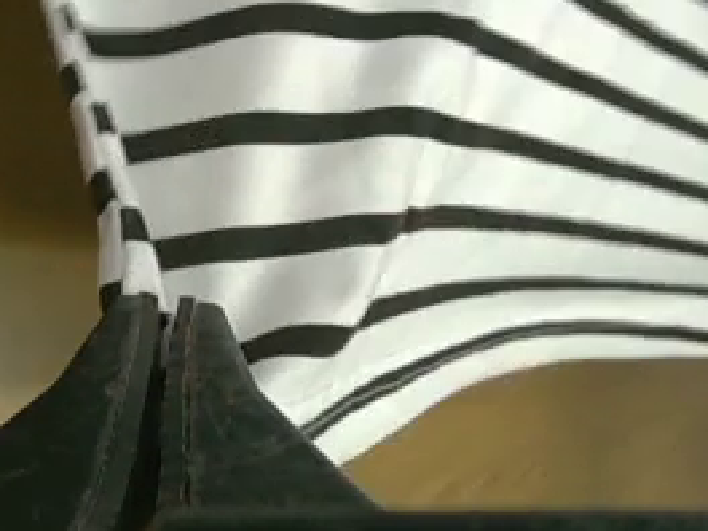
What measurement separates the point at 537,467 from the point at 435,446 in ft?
0.299

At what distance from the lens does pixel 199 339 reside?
4.76 inches

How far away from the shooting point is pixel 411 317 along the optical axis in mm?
309

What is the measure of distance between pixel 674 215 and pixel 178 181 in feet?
0.729

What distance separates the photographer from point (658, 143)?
389 millimetres

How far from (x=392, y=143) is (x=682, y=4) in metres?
0.162

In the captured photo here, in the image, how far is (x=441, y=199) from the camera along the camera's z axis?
30.9cm

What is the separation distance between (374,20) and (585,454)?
0.307 meters

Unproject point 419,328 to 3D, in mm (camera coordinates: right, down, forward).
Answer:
(18, 18, 313)

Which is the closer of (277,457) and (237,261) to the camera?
(277,457)

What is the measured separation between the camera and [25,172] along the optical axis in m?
0.242

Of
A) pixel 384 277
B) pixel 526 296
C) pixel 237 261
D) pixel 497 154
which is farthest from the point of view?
pixel 526 296

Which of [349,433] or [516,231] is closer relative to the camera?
[349,433]

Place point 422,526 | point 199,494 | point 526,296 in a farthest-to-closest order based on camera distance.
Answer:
point 526,296 > point 199,494 > point 422,526

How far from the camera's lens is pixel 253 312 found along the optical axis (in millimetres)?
259

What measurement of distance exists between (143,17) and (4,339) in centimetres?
8.4

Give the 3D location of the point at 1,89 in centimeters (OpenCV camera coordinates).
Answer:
(-8.1, -4.0, 23.2)

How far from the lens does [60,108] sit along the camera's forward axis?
0.809 ft

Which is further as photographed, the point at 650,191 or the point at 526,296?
the point at 650,191

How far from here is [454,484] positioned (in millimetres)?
429

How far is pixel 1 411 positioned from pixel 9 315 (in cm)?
2.4

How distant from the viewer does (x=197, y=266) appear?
9.83 inches

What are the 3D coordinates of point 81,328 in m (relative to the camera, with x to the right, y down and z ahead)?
(-0.070, 0.016, 0.264)
